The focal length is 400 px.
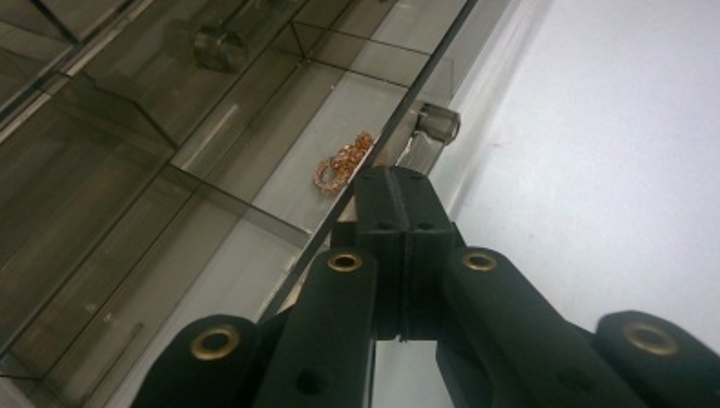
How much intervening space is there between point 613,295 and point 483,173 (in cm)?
5.0

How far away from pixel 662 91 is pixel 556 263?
0.075 metres

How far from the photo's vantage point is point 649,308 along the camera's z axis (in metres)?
0.101

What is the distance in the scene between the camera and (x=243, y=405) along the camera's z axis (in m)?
0.049

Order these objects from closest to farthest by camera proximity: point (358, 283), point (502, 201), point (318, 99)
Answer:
1. point (358, 283)
2. point (502, 201)
3. point (318, 99)

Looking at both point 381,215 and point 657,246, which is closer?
point 381,215

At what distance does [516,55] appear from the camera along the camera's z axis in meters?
0.151

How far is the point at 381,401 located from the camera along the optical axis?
0.332ft

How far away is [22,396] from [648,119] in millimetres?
207

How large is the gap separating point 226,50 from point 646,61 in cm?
14.2

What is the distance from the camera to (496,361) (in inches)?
2.09

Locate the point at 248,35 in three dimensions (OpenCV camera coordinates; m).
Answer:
(-0.030, -0.045, 0.106)

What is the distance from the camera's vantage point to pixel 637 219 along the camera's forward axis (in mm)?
113

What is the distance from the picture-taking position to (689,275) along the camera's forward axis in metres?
0.103

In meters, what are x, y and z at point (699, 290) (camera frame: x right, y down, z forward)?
(0.088, 0.022, 0.101)

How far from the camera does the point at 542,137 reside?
5.19 inches

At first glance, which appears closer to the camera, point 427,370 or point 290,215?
point 427,370
